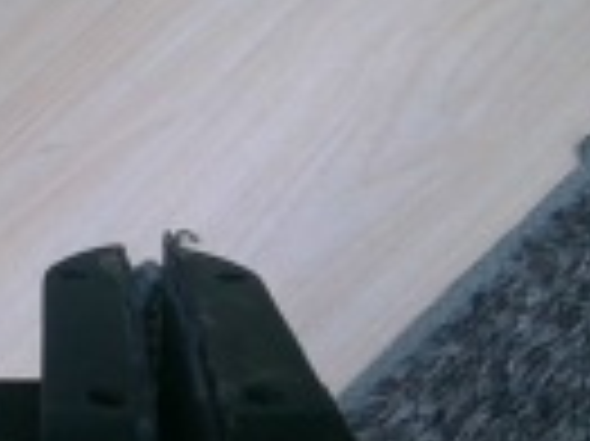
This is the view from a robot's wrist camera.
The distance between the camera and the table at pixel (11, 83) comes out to 0.280 metres.
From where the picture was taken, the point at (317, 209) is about 0.252 metres away.
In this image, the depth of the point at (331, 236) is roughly 0.250 metres.
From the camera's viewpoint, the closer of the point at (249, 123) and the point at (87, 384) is the point at (87, 384).
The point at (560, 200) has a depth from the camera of 0.246 metres.
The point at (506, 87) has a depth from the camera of 0.260 metres.
